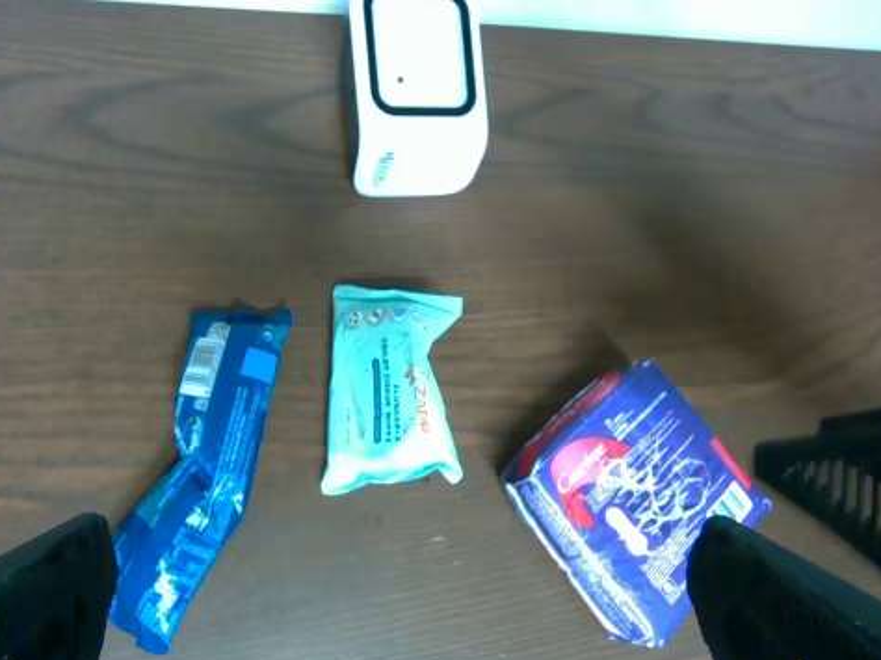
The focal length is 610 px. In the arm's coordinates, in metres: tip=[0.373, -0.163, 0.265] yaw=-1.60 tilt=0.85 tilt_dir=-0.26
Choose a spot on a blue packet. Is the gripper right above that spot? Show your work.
Blue packet: at (173, 532)
Where the gripper would land: (272, 562)
Gap right in the image ≈ -0.052 m
Gap up in the image ≈ 0.012 m
Image right, in the arm's axes = (cos(yaw), sin(yaw)) = (cos(-1.60), sin(-1.60)) = (-0.029, -1.000)
Image up, in the arm's axes = (-sin(yaw), cos(yaw)) = (1.000, -0.029)
Move = gap right · image right + gap up · image up = -0.052 · (-0.029, -1.000) + 0.012 · (1.000, -0.029) = (0.014, 0.052) m
Goal = tip + move = (0.373, -0.163) + (0.014, 0.052) = (0.387, -0.111) m
Distance to move = √(0.014² + 0.052²) = 0.054 m
Lined up (within 0.02 m)? 0.054 ≥ 0.02, so no
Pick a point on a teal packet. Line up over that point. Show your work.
Teal packet: at (391, 445)
Where the gripper would land: (272, 562)
Gap right in the image ≈ 0.058 m
Gap up in the image ≈ 0.063 m
Image right, in the arm's axes = (cos(yaw), sin(yaw)) = (cos(-1.60), sin(-1.60)) = (-0.029, -1.000)
Image up, in the arm's axes = (-sin(yaw), cos(yaw)) = (1.000, -0.029)
Move = gap right · image right + gap up · image up = 0.058 · (-0.029, -1.000) + 0.063 · (1.000, -0.029) = (0.061, -0.060) m
Goal = tip + move = (0.373, -0.163) + (0.061, -0.060) = (0.434, -0.223) m
Distance to move = √(0.061² + (-0.060)²) = 0.086 m
Already lined up (within 0.02 m)? 0.086 ≥ 0.02, so no
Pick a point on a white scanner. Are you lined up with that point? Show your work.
White scanner: at (413, 36)
Where the gripper would land: (272, 562)
Gap right in the image ≈ 0.055 m
Gap up in the image ≈ 0.316 m
Image right, in the arm's axes = (cos(yaw), sin(yaw)) = (cos(-1.60), sin(-1.60)) = (-0.029, -1.000)
Image up, in the arm's axes = (-sin(yaw), cos(yaw)) = (1.000, -0.029)
Move = gap right · image right + gap up · image up = 0.055 · (-0.029, -1.000) + 0.316 · (1.000, -0.029) = (0.314, -0.064) m
Goal = tip + move = (0.373, -0.163) + (0.314, -0.064) = (0.687, -0.227) m
Distance to move = √(0.314² + (-0.064)²) = 0.320 m
Lined up (within 0.02 m)? 0.320 ≥ 0.02, so no
